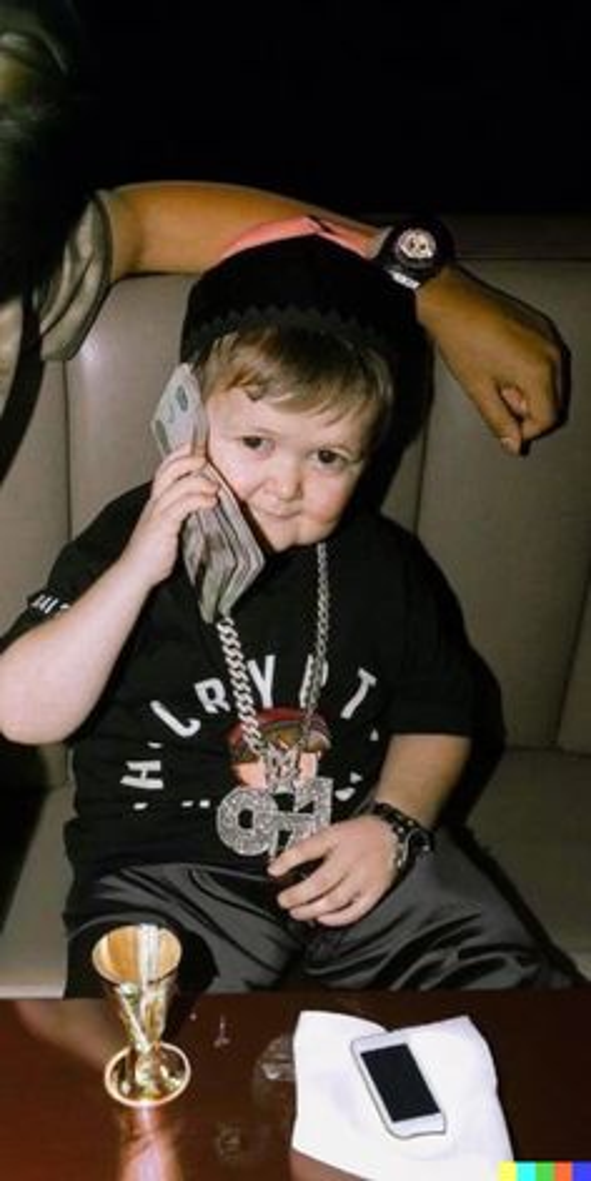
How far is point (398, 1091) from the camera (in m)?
1.02
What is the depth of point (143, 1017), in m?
1.01
